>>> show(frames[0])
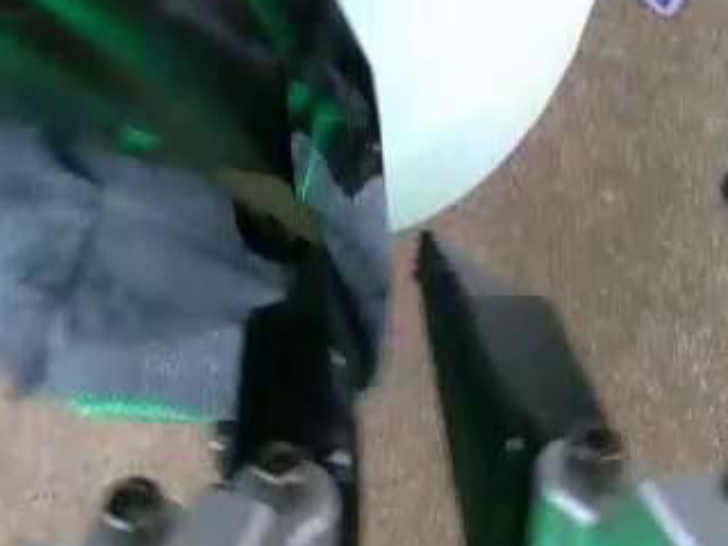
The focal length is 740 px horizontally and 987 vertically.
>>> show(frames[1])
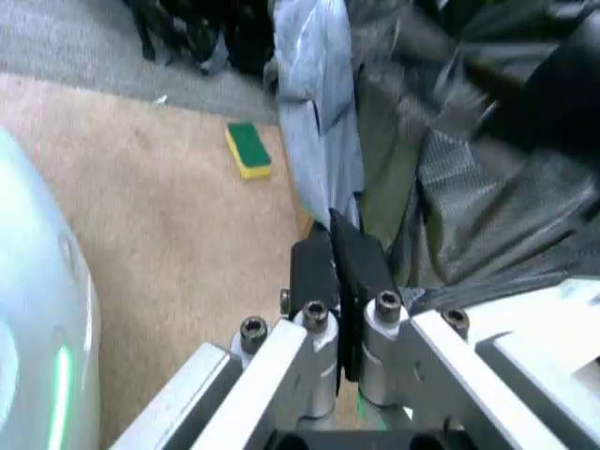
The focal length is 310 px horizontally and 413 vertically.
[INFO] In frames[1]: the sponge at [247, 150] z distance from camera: 65.9 cm
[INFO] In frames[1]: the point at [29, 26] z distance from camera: 63.8 cm
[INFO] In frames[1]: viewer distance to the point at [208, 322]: 45.4 cm
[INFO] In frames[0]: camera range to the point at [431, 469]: 38.6 cm
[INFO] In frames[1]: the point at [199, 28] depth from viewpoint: 72.6 cm
